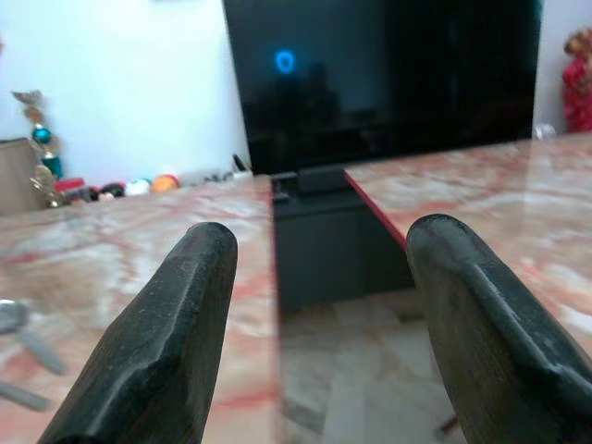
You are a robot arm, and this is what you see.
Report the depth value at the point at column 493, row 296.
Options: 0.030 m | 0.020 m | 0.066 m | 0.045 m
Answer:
0.066 m
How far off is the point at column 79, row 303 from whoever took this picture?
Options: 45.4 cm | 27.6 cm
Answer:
45.4 cm
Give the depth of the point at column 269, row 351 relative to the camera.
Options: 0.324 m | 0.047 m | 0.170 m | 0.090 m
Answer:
0.324 m
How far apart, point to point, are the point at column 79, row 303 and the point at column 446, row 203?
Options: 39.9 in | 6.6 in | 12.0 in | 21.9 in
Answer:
21.9 in
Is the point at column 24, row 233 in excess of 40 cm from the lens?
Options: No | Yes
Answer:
Yes
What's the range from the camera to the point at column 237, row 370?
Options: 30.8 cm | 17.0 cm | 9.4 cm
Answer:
30.8 cm
